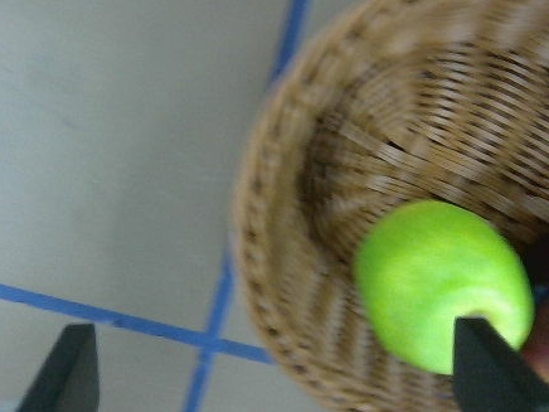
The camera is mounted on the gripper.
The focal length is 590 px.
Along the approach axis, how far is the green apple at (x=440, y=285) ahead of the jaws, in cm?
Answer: About 11.2 cm
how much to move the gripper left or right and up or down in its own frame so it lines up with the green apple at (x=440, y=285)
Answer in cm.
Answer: 8.7 cm right and 3.1 cm down
